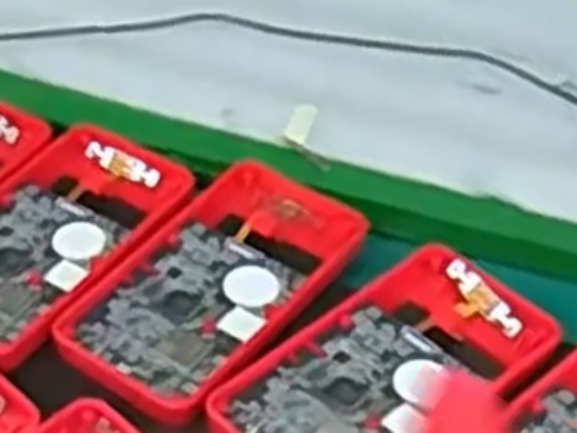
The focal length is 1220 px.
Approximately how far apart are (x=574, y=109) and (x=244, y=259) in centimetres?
17.6

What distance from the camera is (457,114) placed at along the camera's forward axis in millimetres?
545

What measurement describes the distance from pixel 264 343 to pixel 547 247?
0.438 ft

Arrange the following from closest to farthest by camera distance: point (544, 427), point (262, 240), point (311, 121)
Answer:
point (544, 427) < point (262, 240) < point (311, 121)

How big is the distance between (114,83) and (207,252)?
0.117m

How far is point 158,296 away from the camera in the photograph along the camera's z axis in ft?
1.476

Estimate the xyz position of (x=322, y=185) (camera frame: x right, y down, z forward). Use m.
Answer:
(0.014, -0.013, 0.524)

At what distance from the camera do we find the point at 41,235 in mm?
470

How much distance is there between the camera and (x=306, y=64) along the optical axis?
56.5cm

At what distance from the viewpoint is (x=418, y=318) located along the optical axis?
0.456 meters

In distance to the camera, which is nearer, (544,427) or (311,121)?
(544,427)

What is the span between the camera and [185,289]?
453 mm

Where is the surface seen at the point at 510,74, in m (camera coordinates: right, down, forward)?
(0.099, -0.063, 0.575)

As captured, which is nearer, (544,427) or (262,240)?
(544,427)

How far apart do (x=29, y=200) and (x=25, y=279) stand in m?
0.046

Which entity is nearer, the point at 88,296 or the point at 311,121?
the point at 88,296

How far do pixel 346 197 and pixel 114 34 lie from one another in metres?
0.136

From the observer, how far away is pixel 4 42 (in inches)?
21.97

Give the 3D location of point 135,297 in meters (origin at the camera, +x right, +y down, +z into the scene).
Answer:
(-0.057, 0.030, 0.447)

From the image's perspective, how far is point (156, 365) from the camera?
1.387 ft

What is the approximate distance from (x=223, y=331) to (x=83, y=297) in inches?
2.10

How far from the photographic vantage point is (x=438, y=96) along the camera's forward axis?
21.83 inches

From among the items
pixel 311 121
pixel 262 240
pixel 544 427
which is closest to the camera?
pixel 544 427
